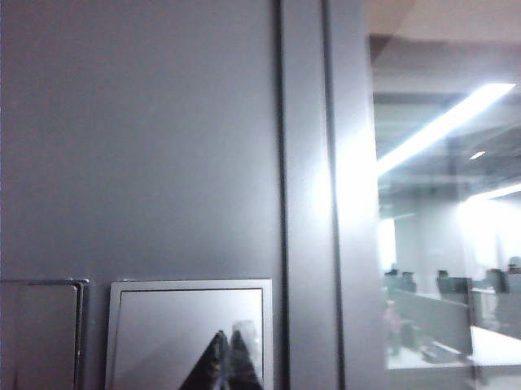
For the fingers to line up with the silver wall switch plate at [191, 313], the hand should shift 31 mm to the left.
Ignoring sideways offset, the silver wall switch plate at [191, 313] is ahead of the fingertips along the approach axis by 69 mm.
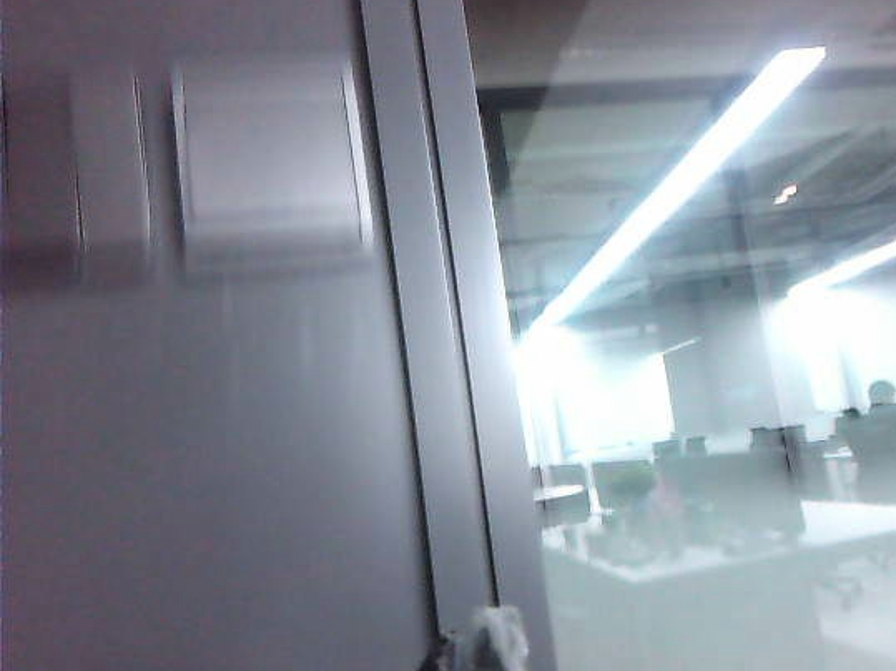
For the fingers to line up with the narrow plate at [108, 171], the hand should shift 193 mm to the left.
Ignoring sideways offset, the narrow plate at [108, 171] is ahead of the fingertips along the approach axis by 269 mm.
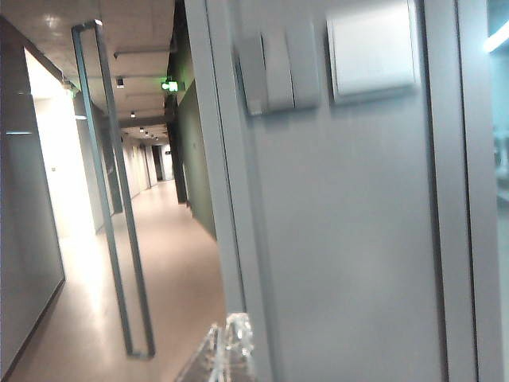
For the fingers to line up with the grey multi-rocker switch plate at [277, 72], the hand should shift 22 mm to the right.
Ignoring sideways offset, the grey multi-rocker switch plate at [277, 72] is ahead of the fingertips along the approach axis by 335 mm.
